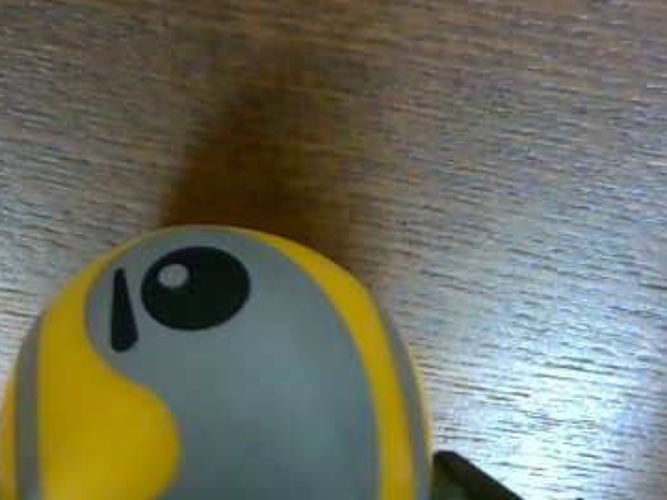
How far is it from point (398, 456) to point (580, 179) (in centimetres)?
5.4

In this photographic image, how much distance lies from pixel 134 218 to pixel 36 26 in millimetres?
34

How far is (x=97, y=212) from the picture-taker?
0.330 ft

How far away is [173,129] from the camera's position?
3.71 inches

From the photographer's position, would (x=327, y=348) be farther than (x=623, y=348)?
No

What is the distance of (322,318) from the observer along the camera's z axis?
0.074 meters

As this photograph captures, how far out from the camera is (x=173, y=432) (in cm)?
6.4

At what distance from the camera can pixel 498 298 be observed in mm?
111

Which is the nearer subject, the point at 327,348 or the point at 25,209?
the point at 327,348

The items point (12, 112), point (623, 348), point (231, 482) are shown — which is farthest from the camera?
point (623, 348)

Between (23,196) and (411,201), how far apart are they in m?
0.066

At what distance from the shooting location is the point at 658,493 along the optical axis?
13.4cm

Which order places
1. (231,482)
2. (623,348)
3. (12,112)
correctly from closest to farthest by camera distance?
1. (231,482)
2. (12,112)
3. (623,348)

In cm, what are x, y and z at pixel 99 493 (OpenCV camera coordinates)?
(-2.5, 2.7, 6.2)

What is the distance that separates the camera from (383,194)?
101 millimetres

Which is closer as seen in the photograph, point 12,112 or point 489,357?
point 12,112

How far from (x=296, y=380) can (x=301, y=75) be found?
0.154 feet

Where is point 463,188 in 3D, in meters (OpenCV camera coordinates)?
(0.020, -0.010, 0.101)

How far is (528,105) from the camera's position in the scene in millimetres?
95

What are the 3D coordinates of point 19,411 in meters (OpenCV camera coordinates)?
(-0.038, 0.020, 0.067)

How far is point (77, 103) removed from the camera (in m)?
0.091

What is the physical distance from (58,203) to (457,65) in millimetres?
68
